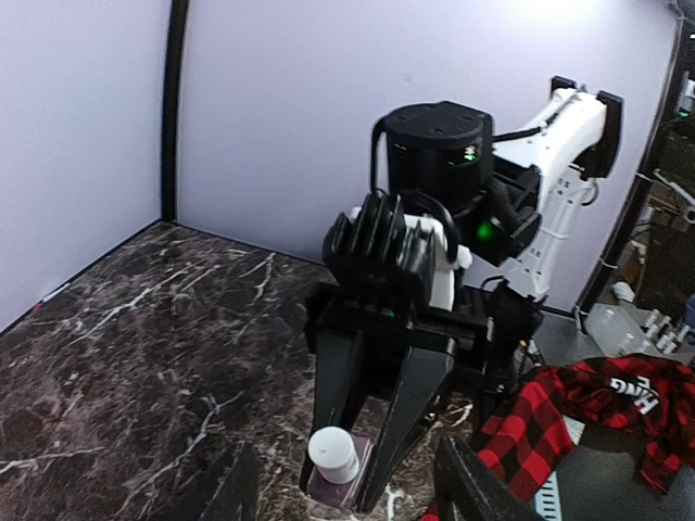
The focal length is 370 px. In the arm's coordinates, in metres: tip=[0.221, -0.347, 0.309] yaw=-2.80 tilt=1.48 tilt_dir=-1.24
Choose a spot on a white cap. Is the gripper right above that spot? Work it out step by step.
White cap: at (331, 445)
Going straight down, the gripper lands: below the picture
Error right in the picture ≈ -0.003 m
Error up in the picture ≈ 0.017 m
Picture right, in the arm's axes = (cos(yaw), sin(yaw)) = (cos(-2.80), sin(-2.80)) = (-0.942, -0.335)
Picture up, in the arm's axes = (-sin(yaw), cos(yaw)) = (0.335, -0.942)
Move = error right * picture right + error up * picture up = -0.003 * (-0.942, -0.335) + 0.017 * (0.335, -0.942) = (0.009, -0.015) m
Goal = tip + move = (0.221, -0.347) + (0.009, -0.015) = (0.230, -0.362) m
Length of the move = sqrt(0.009^2 + (-0.015)^2) = 0.017 m
Lined up (within 0.02 m)? 0.017 < 0.02, so yes
